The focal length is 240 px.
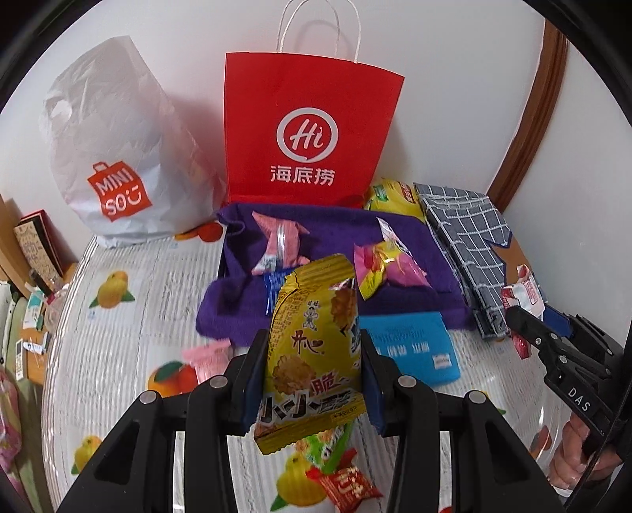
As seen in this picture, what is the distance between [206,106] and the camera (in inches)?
11.91

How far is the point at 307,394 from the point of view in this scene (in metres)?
0.09

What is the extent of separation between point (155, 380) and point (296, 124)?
357mm

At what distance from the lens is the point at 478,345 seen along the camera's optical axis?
299mm

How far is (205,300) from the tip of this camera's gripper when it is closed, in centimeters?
16.6

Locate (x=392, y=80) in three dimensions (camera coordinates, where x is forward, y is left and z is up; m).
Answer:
(0.226, -0.104, 0.250)

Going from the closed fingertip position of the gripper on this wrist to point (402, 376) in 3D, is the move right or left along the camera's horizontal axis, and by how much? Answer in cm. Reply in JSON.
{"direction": "right", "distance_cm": 3.2}

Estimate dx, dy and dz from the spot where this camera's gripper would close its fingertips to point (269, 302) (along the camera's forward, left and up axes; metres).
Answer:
(0.152, 0.050, 0.001)

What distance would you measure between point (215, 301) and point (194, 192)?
0.586 ft

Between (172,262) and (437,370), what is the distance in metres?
0.37

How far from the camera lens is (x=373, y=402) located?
7.6 cm

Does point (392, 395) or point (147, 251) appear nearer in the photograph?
point (392, 395)

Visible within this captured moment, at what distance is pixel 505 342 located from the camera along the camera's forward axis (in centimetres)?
30.6

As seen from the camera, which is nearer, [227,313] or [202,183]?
[227,313]

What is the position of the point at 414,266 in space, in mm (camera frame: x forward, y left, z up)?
(287, -129, 10)

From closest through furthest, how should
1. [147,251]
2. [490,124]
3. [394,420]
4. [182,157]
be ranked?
[394,420] → [182,157] → [147,251] → [490,124]

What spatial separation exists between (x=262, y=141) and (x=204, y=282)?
207 mm

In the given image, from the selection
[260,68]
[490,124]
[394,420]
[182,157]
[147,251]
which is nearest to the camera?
[394,420]

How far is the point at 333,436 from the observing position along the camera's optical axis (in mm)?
179

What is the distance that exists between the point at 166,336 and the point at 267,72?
338 mm

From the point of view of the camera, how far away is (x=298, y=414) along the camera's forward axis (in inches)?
3.57

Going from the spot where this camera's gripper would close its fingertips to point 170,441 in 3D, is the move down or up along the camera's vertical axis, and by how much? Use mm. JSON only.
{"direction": "down", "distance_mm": 21}

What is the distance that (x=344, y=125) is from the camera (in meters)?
0.28

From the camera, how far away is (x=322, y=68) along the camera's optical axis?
215 millimetres

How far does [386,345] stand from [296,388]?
0.503 feet

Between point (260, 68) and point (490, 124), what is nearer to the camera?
point (260, 68)

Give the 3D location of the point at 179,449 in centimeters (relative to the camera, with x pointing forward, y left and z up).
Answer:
(16.9, 13.2, -17.5)
